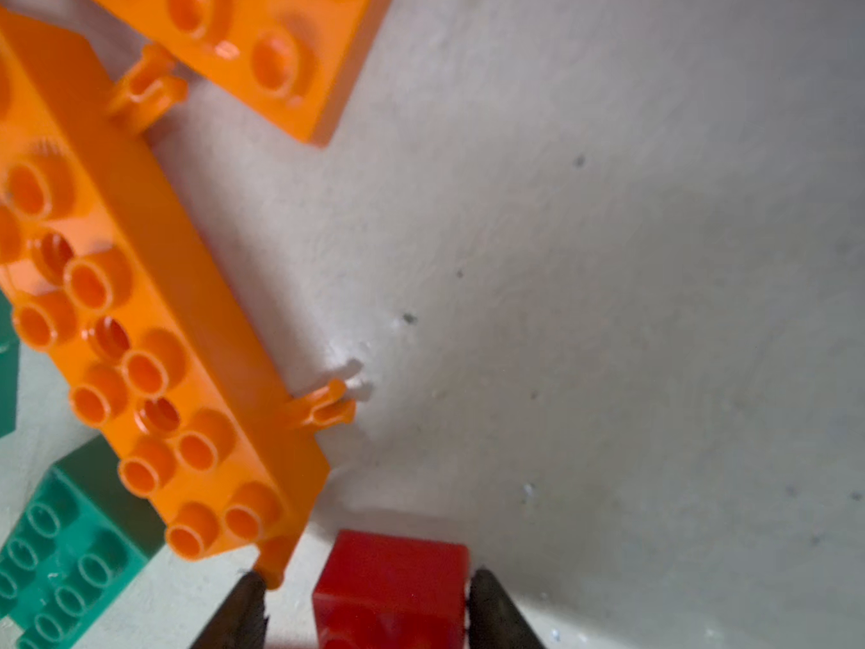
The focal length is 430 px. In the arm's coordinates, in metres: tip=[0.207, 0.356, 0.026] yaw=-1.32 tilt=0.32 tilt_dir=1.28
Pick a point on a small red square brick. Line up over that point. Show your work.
Small red square brick: at (393, 617)
Going straight down, the gripper lands at: (364, 604)
Offset right in the image ≈ 0.007 m
Offset up in the image ≈ 0.003 m
Image right, in the arm's axes = (cos(yaw), sin(yaw)) = (cos(-1.32), sin(-1.32)) = (0.248, -0.969)
Image up, in the arm's axes = (-sin(yaw), cos(yaw)) = (0.969, 0.248)
Move = offset right * image right + offset up * image up = 0.007 * (0.248, -0.969) + 0.003 * (0.969, 0.248) = (0.005, -0.006) m
Target = tip + move = (0.207, 0.356) + (0.005, -0.006) = (0.212, 0.350) m
Length of the move = sqrt(0.005^2 + (-0.006)^2) = 0.008 m
Lined up to begin with (within 0.02 m)? 0.008 < 0.02, so yes
